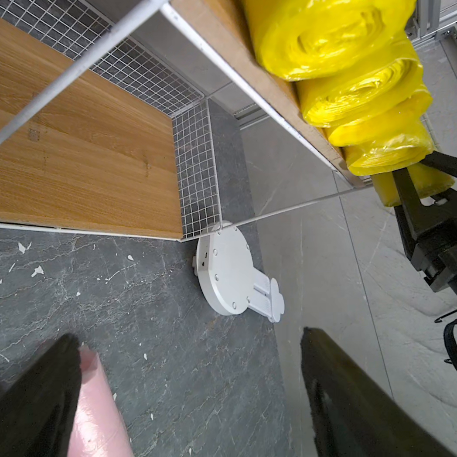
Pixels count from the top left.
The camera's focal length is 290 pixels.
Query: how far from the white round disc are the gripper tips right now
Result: 33.4 cm
